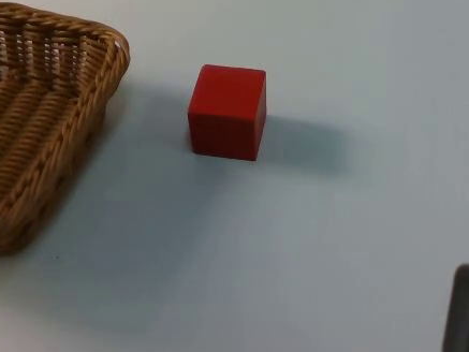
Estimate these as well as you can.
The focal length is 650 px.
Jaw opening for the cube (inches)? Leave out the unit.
2.3
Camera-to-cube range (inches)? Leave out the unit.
18.1
